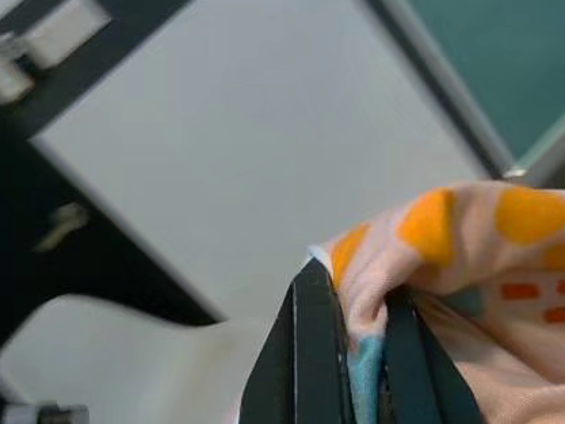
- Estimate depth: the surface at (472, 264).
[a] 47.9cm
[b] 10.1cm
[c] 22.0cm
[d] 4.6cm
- [b]
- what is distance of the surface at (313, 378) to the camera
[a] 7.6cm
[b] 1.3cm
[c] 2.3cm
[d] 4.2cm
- [a]
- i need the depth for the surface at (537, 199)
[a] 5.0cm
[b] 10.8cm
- [b]
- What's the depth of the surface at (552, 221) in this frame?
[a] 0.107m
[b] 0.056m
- [a]
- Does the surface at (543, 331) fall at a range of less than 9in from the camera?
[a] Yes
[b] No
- [a]
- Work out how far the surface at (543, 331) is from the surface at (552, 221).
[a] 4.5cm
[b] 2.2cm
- [b]
